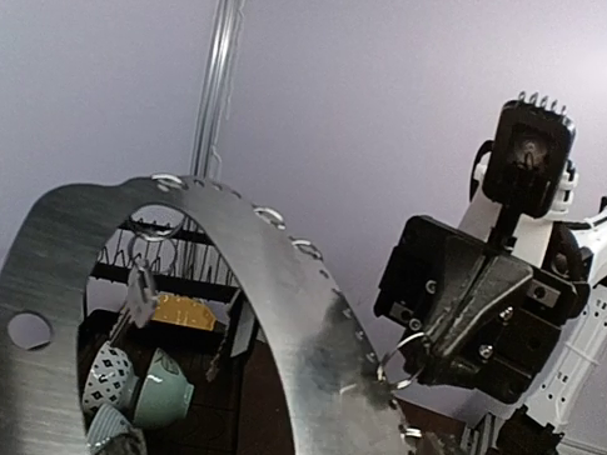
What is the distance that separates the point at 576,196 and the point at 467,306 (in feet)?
1.961

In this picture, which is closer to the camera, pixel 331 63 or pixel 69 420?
pixel 69 420

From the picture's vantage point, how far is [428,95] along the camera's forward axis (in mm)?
695

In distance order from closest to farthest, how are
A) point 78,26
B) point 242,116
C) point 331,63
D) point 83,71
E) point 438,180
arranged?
point 78,26, point 83,71, point 438,180, point 331,63, point 242,116

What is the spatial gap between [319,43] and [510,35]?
36.0 centimetres

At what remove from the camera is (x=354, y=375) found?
0.422 feet

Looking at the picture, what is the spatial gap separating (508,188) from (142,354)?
2.190ft

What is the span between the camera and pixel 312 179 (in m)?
0.818

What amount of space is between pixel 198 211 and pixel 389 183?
2.077 feet

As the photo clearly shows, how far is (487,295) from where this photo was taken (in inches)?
6.31

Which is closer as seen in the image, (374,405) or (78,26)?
(374,405)

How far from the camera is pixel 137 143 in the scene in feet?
2.475

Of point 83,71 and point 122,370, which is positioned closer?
point 122,370

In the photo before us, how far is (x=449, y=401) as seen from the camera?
0.701 meters

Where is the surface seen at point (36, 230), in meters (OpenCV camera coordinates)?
(-0.075, 0.000, 0.102)

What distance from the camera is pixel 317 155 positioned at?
2.647ft

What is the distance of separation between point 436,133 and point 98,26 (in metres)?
0.607

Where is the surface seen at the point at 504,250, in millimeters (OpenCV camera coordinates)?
(104, 11, 200)

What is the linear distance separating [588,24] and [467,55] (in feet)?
0.760

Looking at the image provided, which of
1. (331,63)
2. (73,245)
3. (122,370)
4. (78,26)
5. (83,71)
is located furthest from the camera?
(331,63)

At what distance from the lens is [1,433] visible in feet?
0.191

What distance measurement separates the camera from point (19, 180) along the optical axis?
544 millimetres

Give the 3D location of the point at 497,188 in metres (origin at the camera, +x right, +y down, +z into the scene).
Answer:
(0.091, -0.019, 0.184)
